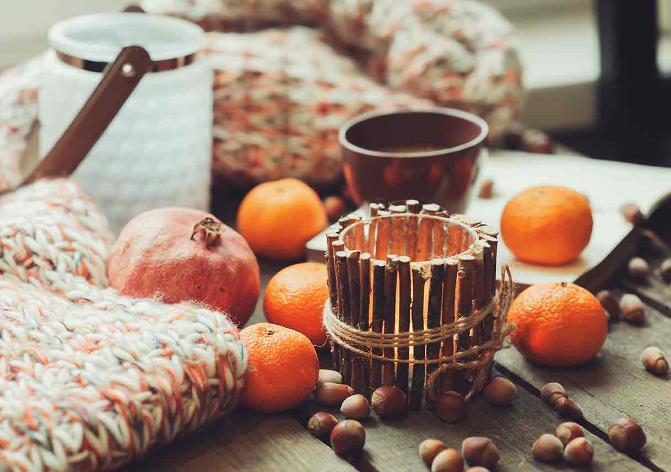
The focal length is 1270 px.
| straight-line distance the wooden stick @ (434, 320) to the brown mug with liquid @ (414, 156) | 17.0cm. |
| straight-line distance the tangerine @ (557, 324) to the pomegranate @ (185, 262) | 22.5cm. |
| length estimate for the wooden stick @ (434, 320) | 8.3cm. |
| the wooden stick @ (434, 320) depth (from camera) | 70.9cm. |
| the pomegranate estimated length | 9.0cm. |
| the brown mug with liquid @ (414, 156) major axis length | 9.7cm. |
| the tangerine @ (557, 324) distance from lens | 74.9cm. |
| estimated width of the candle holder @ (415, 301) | 10.8cm. |
